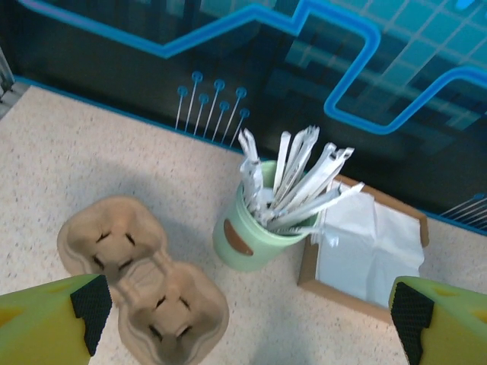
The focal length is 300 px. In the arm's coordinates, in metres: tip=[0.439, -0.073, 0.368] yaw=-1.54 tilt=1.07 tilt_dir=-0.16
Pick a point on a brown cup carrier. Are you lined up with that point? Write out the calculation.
Brown cup carrier: pixel (173, 317)
Where the gripper would land if lowered vertically: (162, 344)
Error right in the picture ≈ 0.009 m
Error up in the picture ≈ 0.030 m
Picture right, in the arm's axes = (cos(yaw), sin(yaw)) = (cos(-1.54), sin(-1.54)) = (0.031, -1.000)
Picture up, in the arm's axes = (-sin(yaw), cos(yaw)) = (1.000, 0.031)
Move = error right × picture right + error up × picture up = 0.009 × (0.031, -1.000) + 0.030 × (1.000, 0.031) = (0.030, -0.008) m
New position = tip + move = (0.439, -0.073) + (0.030, -0.008) = (0.469, -0.081) m
Length of the move = √(0.030² + (-0.008)²) = 0.031 m
Lined up (within 0.02 m)? 0.031 ≥ 0.02, so no
